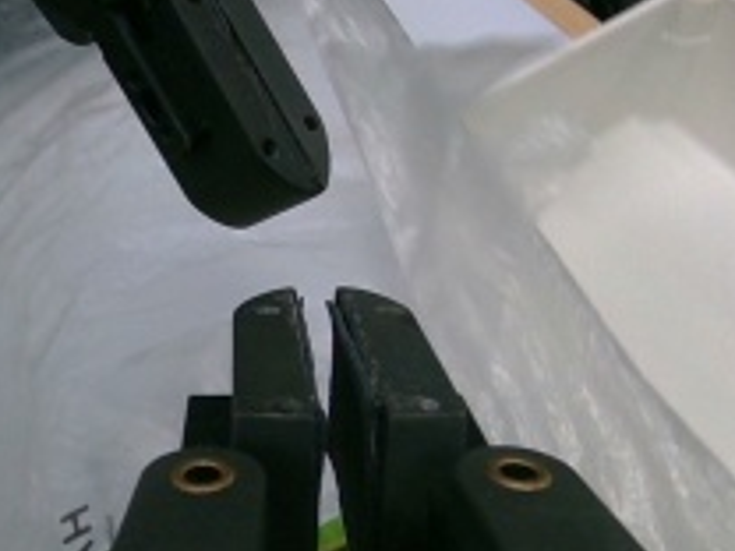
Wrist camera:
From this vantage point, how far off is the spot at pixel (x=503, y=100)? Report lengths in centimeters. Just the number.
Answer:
39.3
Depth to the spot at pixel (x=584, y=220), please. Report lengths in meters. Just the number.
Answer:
0.433
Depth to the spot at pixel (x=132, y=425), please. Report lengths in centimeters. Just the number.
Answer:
35.2
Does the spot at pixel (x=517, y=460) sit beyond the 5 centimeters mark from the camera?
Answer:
Yes
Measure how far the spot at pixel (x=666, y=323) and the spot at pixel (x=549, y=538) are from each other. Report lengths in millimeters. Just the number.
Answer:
355
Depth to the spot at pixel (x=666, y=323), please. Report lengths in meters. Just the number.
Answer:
0.394
